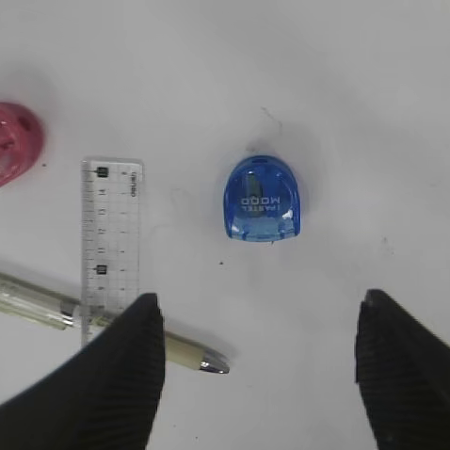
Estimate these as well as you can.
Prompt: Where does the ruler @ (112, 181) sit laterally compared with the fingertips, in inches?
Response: left by 2.8 in

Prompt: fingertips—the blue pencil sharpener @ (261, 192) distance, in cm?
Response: 9.6 cm

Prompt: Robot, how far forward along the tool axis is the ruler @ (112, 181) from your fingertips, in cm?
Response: 11.8 cm

